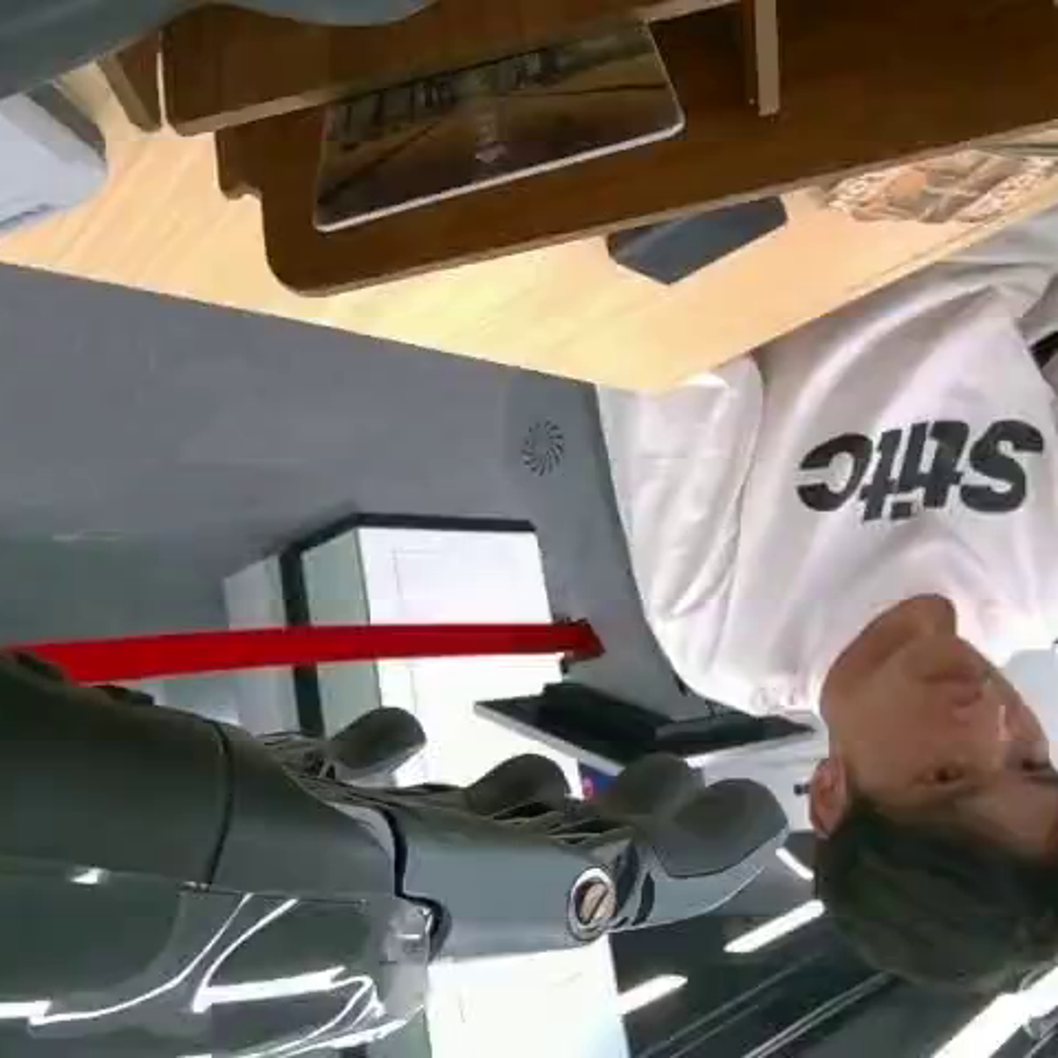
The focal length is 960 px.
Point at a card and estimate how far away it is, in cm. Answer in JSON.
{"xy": [499, 122], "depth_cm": 14.6}
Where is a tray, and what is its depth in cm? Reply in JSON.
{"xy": [918, 87], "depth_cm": 17.2}
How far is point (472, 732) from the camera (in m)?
3.945
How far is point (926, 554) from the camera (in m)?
0.768
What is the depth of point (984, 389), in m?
0.768
